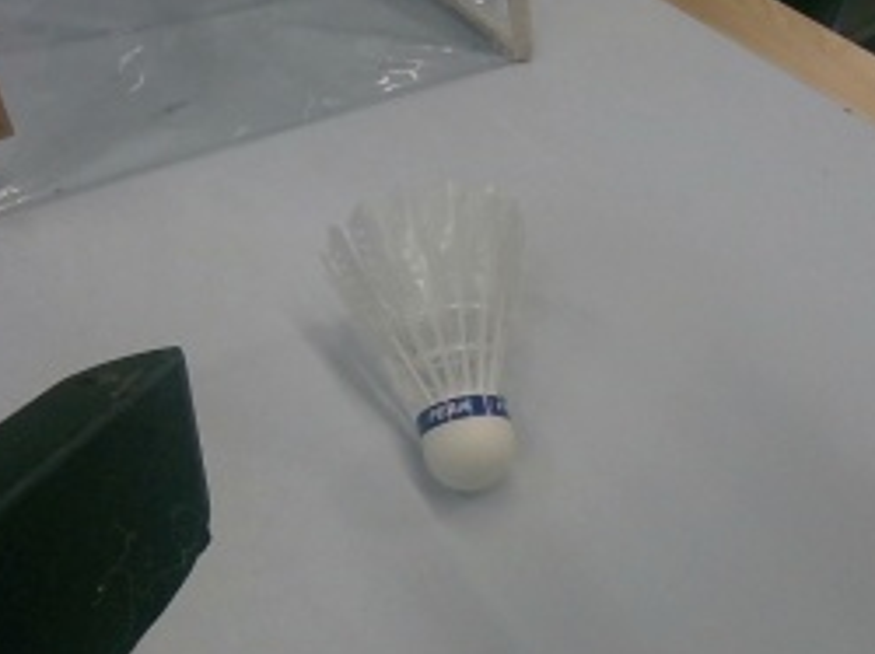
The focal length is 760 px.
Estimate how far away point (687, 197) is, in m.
0.308
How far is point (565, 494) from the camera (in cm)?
21.8
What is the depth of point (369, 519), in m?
0.208
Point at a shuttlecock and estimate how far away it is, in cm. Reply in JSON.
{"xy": [442, 340], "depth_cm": 20.7}
